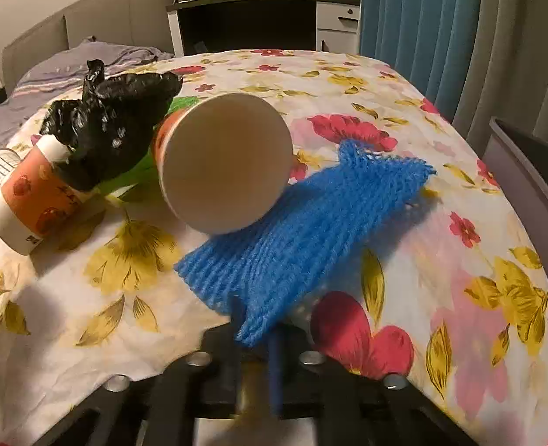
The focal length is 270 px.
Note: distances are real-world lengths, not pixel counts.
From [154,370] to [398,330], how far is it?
0.120 meters

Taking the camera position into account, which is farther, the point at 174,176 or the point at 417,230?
the point at 417,230

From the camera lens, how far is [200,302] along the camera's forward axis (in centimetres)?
12.8

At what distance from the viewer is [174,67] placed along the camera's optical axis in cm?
45.4

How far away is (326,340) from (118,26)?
1.913 meters

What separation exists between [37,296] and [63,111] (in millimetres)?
123

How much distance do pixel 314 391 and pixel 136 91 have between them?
0.176 metres

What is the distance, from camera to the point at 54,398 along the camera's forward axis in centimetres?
8.3

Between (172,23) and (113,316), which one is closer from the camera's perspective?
(113,316)

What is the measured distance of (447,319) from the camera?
12.0 centimetres

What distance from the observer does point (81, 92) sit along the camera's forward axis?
0.448 m

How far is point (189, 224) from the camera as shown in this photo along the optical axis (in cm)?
12.5

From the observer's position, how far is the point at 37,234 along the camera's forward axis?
131 millimetres

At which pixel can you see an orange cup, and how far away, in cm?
[224,165], 12.4 cm

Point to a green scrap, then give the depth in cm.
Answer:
(132, 178), 19.0 cm

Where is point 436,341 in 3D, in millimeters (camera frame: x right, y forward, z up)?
(85, 112, -59)

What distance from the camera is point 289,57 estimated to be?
1.502 feet

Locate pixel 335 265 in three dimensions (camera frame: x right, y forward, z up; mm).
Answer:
(30, 131, -20)

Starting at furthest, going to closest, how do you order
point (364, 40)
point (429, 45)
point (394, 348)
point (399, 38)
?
point (364, 40)
point (399, 38)
point (429, 45)
point (394, 348)

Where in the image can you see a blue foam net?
[307, 226]

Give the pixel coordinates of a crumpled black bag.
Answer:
(110, 125)
